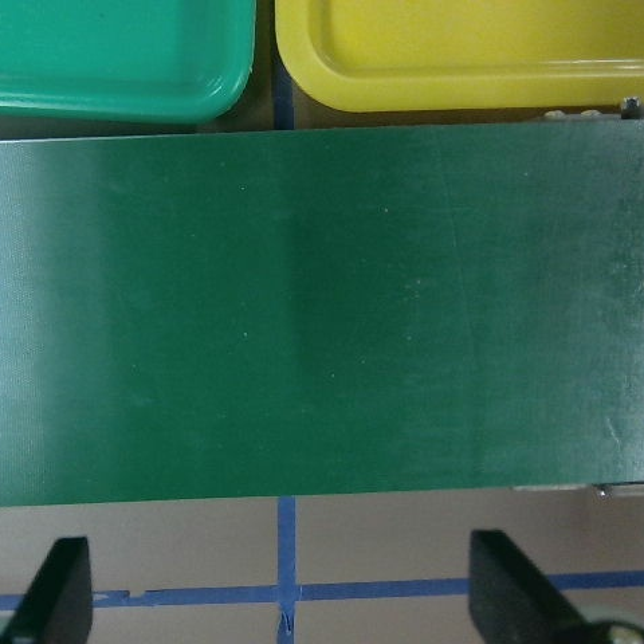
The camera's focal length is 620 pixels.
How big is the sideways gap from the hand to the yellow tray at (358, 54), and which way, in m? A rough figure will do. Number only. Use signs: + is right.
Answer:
0.05
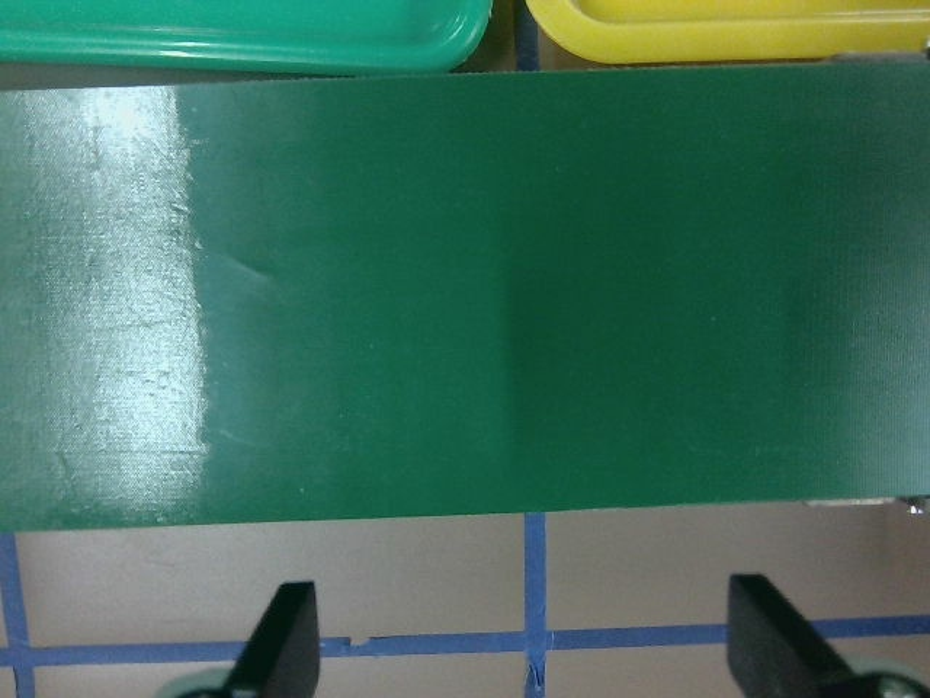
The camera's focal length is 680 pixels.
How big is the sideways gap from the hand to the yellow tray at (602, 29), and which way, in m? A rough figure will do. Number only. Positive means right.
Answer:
0.04
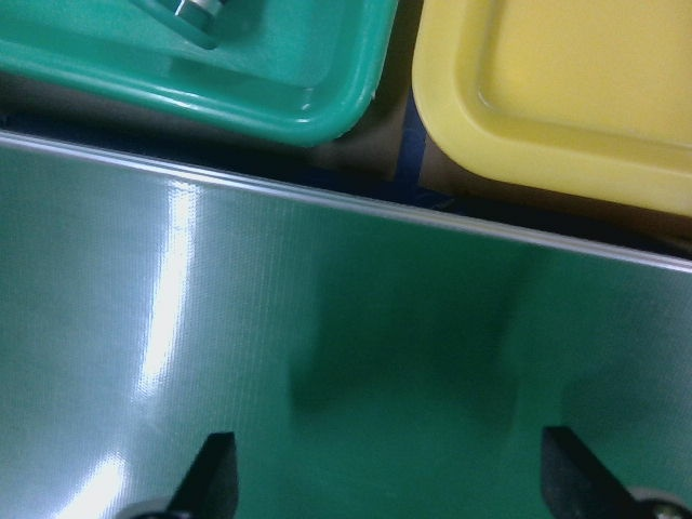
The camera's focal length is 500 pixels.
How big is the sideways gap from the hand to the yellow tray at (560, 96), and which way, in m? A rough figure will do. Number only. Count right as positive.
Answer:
0.07
